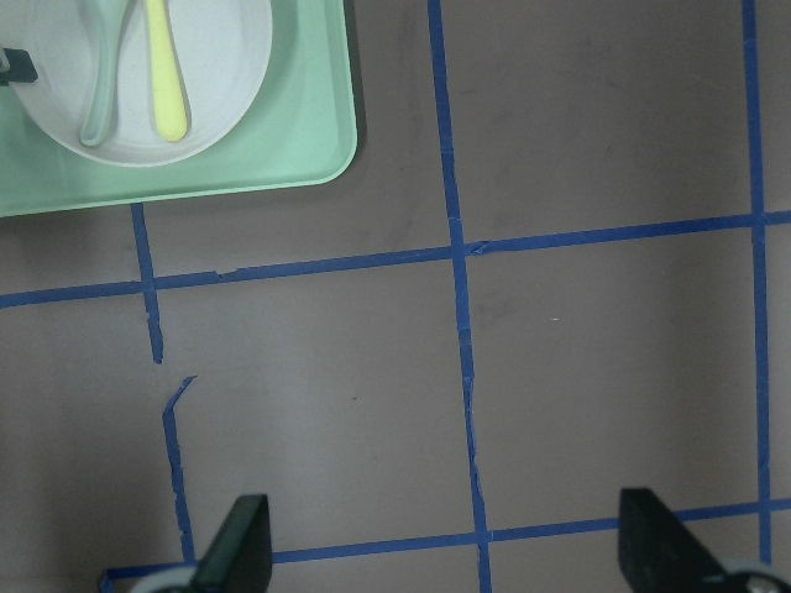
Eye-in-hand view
Aligning with the mint-green rectangular tray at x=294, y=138. Lateral correction? Vertical correction?
Answer: Left: 93 mm, up: 149 mm.
In the direction the gripper is pointing, how far off is the mint-green rectangular tray?
Answer: 291 mm.
